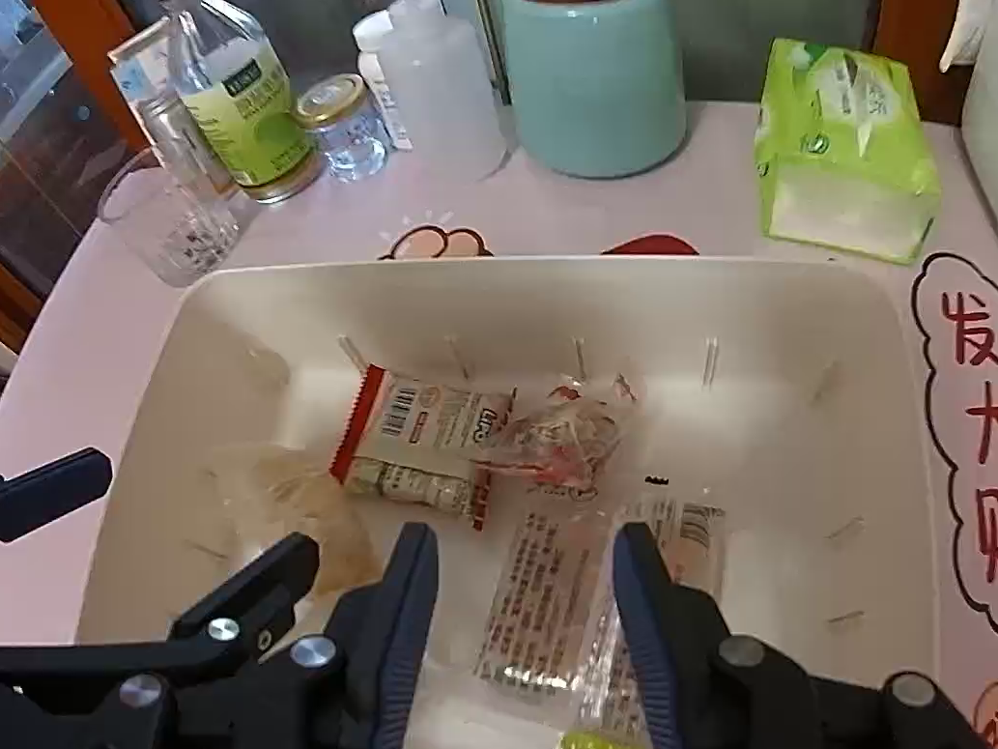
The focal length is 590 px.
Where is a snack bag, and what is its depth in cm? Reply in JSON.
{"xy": [412, 442], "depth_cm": 27.5}
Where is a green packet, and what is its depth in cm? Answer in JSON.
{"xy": [841, 154], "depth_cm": 25.4}
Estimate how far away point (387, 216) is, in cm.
37.9
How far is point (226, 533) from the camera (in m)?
0.271
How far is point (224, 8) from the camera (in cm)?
29.2
